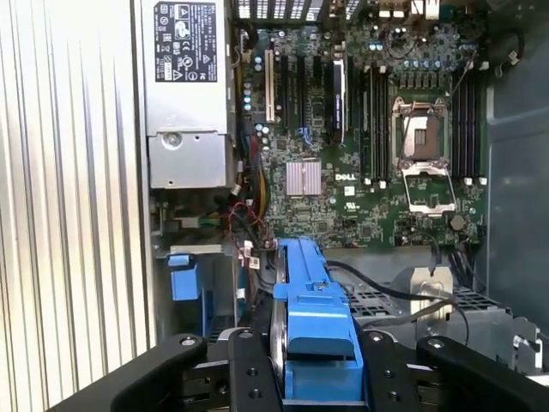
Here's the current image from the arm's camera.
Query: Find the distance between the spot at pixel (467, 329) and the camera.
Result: Approximately 37.6 cm.
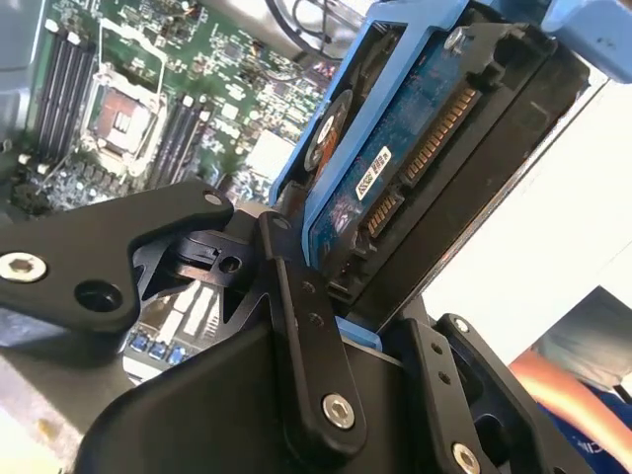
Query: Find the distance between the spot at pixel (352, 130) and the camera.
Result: Approximately 12.9 cm.
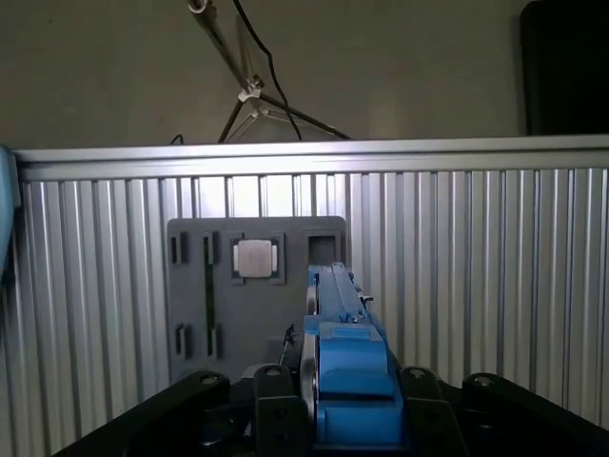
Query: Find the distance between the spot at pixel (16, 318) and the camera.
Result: Approximately 44.6 cm.
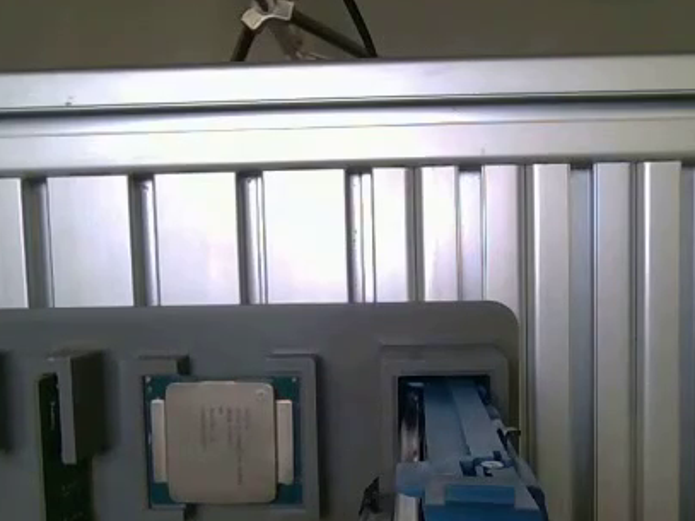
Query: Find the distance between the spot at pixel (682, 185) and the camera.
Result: Approximately 24.2 cm.
